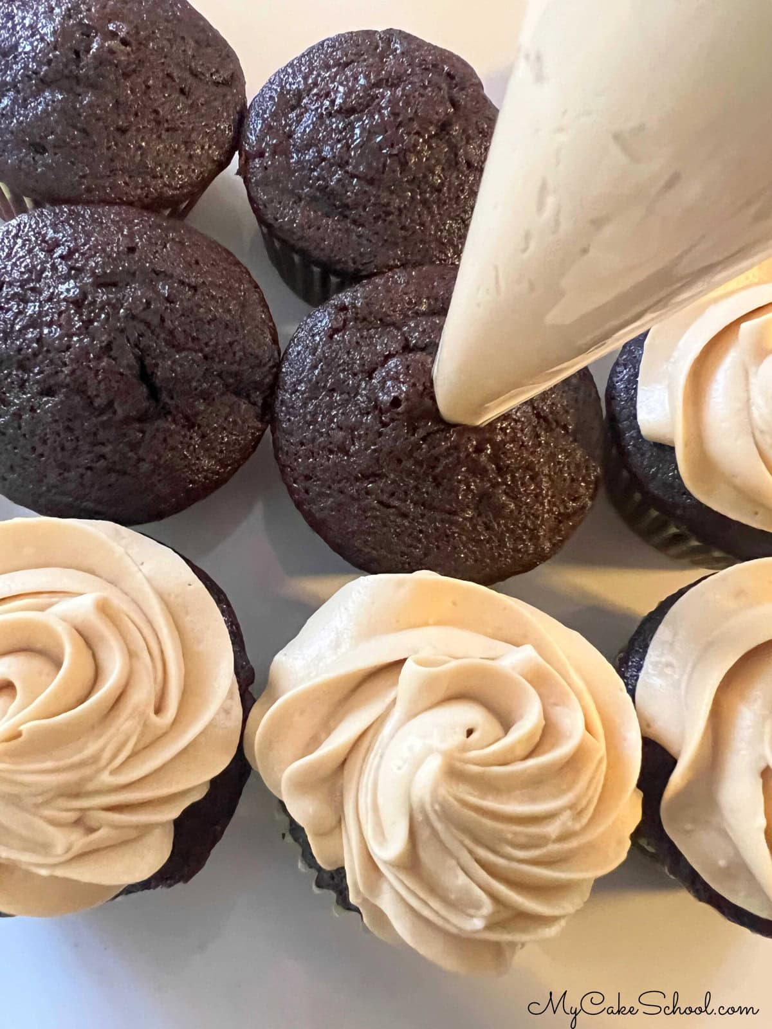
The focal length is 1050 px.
The unfrosted chocolate cupcake seen at (x=415, y=455) is approximately 67 mm in width.
Measured from the camera, the farther of the unfrosted chocolate cupcake seen at (x=415, y=455) and the frosting rosette seen at (x=452, y=764) is the unfrosted chocolate cupcake.
Edge to edge, the frosting rosette seen at (x=452, y=764) spans 67 mm.
